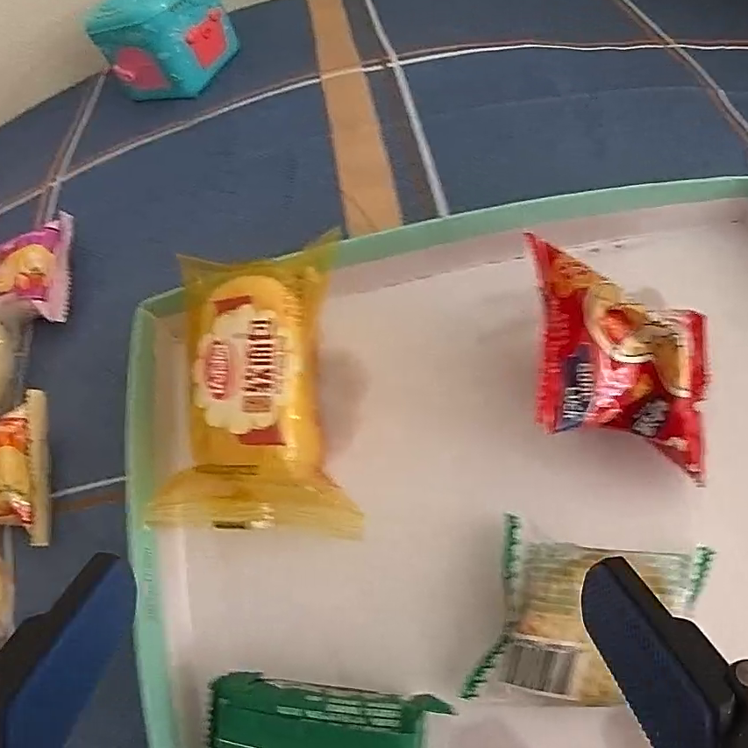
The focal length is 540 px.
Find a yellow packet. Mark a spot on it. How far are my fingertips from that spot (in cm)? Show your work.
Where the fingertips would meet: pixel (358, 550), depth ~ 12.9 cm
Yellow packet: pixel (249, 341), depth ~ 17.0 cm
Ahead = object depth - fingertip depth = 17.0 - 12.9 = 4.1 cm
Right of the fingertips ~ -3.4 cm
Down from the fingertips ~ -5.6 cm
Straight-line distance = sqrt(ahead**2 + right**2 + down**2) = sqrt(4.1**2 + (-3.4)**2 + (-5.6)**2) = 7.7 cm
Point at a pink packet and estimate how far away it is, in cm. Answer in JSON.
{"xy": [25, 274], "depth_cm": 24.4}
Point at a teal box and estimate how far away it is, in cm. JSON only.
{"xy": [161, 32], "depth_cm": 27.0}
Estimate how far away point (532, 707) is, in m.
0.15
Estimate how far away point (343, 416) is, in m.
0.21
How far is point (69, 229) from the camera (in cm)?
26.4
